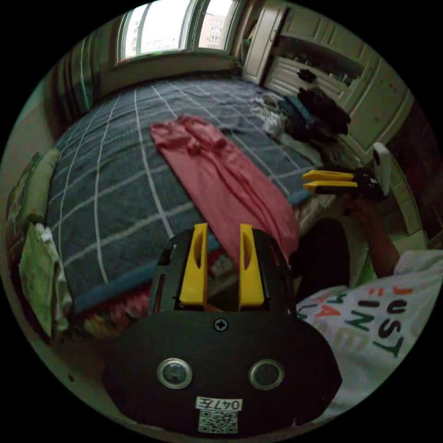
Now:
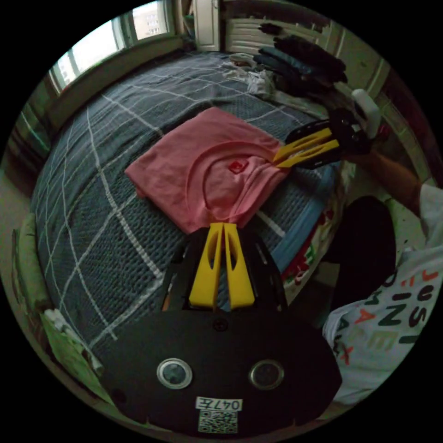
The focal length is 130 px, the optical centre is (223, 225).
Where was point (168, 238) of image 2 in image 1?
[176, 196]
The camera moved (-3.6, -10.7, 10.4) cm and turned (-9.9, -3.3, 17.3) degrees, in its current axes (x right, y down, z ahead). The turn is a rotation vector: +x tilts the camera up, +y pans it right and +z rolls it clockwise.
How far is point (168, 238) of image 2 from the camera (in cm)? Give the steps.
Match in image 1: (176, 196)
Lens distortion: small
Corrected for the turn = (176, 196) rotated by (9.9, 3.3, -17.3) degrees = (172, 187)
Disparity in y = 187 - 238 = -51 px
Pixels from centre = 187 - 225 = -38 px
Depth = (focal length · move down - pixels from centre · move ahead) / disparity = (130 · (-10.7) - (-38) · 10.4) / (-51) = (-1391 - (-395.2)) / (-51) = -995.8 / (-51) = 19.5 cm
